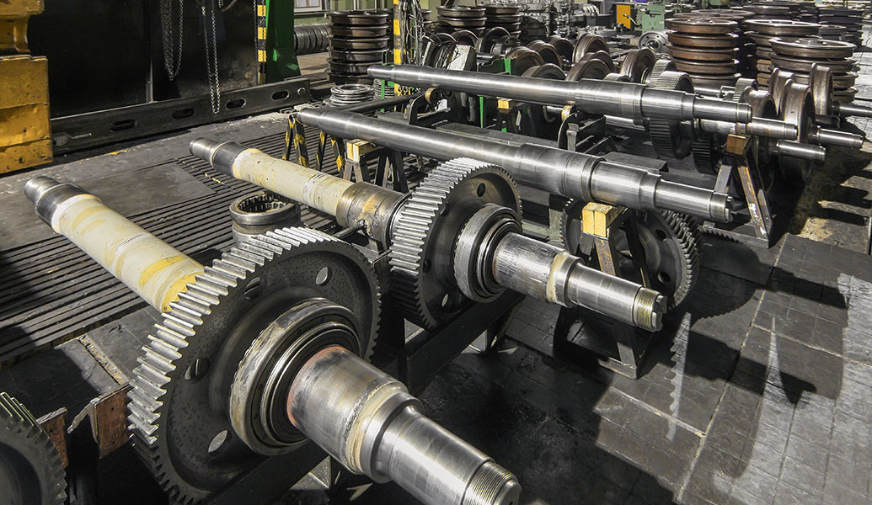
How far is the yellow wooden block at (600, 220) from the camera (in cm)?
268.2
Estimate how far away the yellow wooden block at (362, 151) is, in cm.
358.4
